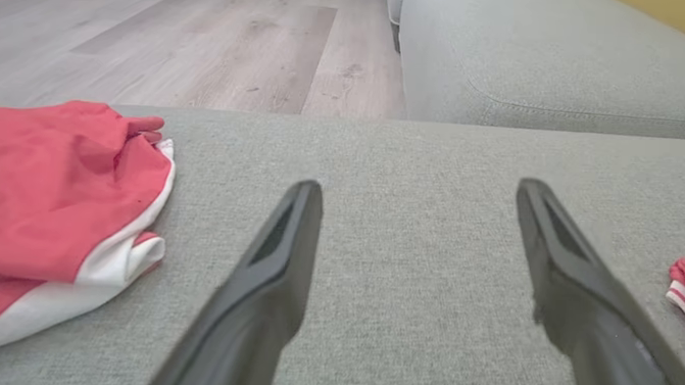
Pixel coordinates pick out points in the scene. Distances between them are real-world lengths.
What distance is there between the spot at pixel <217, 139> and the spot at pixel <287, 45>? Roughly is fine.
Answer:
1461 millimeters
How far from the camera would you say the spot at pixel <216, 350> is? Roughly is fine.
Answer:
71 millimeters
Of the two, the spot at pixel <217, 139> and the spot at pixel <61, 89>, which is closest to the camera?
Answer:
The spot at pixel <217, 139>
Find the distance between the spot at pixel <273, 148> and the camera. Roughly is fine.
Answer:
363 millimeters
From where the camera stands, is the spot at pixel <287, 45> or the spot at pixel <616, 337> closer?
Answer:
The spot at pixel <616, 337>
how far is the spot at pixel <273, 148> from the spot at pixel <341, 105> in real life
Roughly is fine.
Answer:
994 millimeters
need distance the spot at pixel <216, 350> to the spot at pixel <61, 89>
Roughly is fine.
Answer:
1467 millimeters
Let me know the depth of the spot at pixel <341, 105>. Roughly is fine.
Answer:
1336 millimeters
